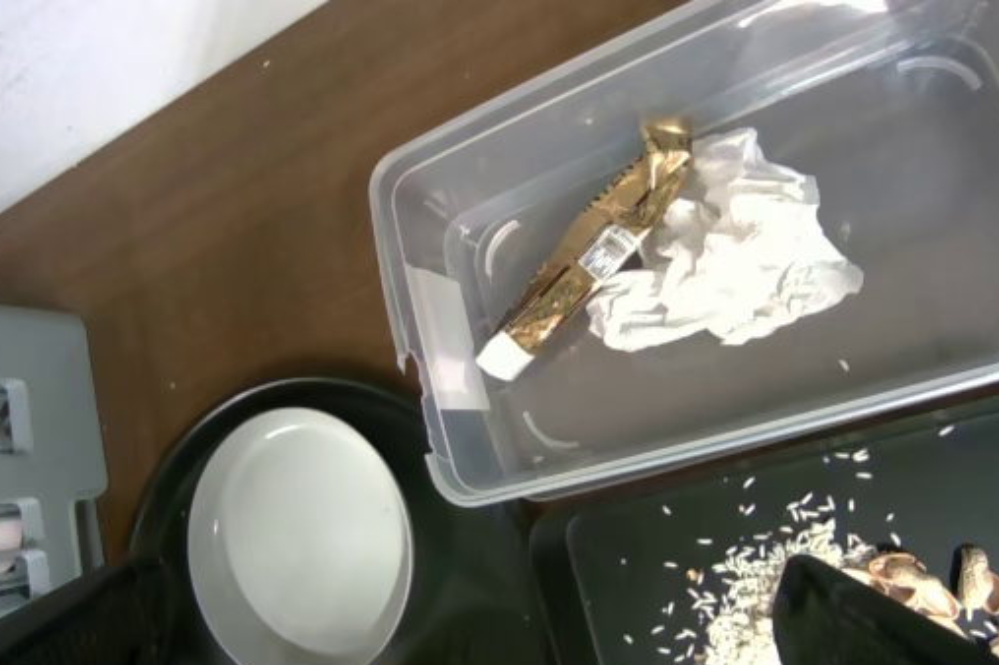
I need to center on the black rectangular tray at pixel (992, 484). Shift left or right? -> Right!
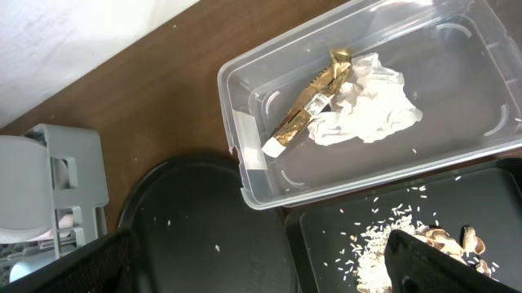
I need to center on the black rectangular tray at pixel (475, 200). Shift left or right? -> Right!
